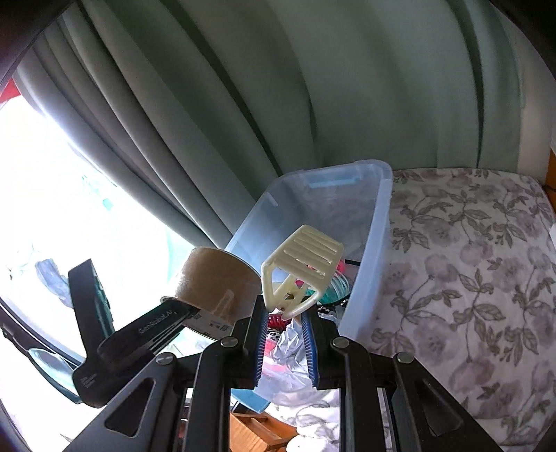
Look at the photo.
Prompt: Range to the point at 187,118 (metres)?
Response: 0.267 m

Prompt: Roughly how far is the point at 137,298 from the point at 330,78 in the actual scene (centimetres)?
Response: 146.7 cm

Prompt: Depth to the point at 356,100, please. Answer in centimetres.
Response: 33.7 cm

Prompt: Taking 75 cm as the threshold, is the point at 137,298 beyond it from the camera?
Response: yes

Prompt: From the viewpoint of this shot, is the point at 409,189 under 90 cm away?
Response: yes

